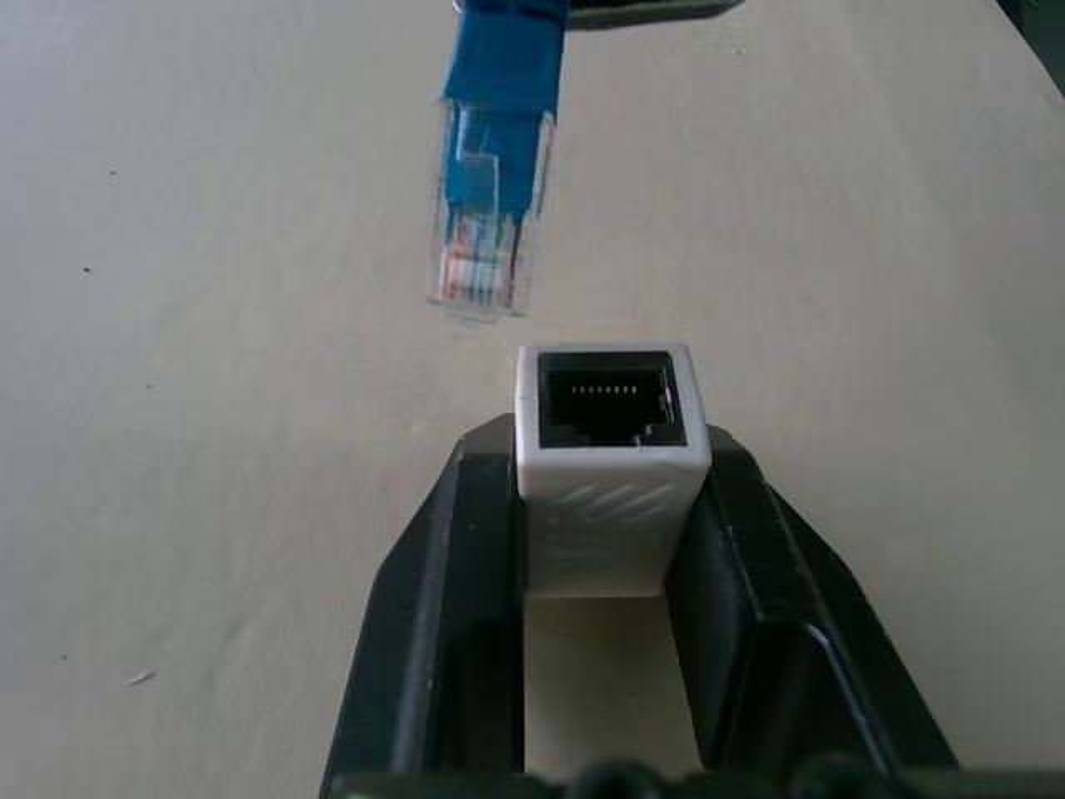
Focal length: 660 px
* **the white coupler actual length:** 32 millimetres.
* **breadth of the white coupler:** 20 millimetres.
